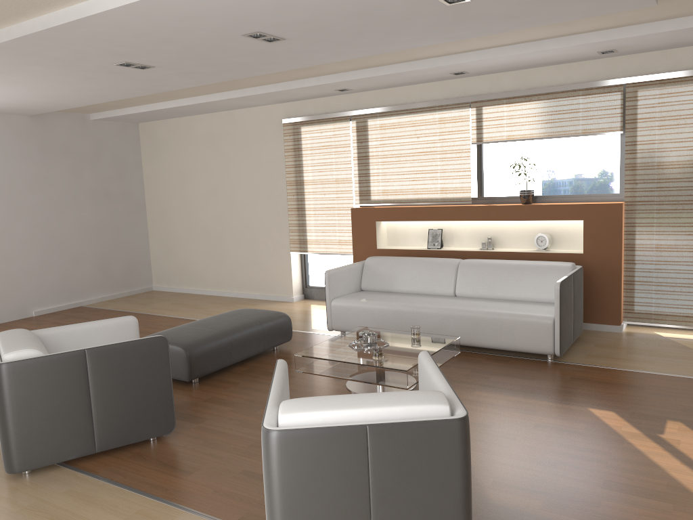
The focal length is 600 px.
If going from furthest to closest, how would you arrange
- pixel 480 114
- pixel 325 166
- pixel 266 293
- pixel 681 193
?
pixel 266 293 → pixel 325 166 → pixel 480 114 → pixel 681 193

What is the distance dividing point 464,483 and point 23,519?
2.11 meters

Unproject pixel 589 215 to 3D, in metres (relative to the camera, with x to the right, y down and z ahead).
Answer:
(2.27, -0.41, 5.61)

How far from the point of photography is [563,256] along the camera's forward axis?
5.78m

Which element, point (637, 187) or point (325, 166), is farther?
point (325, 166)

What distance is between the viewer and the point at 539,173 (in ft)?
20.1

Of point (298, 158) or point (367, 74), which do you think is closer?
point (367, 74)

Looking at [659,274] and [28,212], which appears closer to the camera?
[659,274]

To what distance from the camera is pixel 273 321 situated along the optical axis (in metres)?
5.38

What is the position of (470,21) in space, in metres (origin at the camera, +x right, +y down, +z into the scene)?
(0.81, -1.56, 3.93)

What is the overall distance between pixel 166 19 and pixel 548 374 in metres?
3.58

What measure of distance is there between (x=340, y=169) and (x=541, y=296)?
9.48 ft

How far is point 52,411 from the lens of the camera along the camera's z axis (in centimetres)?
326

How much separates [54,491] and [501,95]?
16.5ft

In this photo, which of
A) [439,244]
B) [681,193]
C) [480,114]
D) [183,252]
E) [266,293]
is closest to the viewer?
[681,193]

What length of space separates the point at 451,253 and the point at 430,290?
0.70 metres

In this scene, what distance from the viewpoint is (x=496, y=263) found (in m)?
5.61

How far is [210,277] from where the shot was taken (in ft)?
27.9

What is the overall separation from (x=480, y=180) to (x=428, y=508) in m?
4.77

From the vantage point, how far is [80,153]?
811 centimetres

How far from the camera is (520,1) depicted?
352 centimetres

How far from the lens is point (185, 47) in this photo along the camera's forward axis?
14.0 ft

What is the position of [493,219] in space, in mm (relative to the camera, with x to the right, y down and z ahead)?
(1490, -410, 6104)
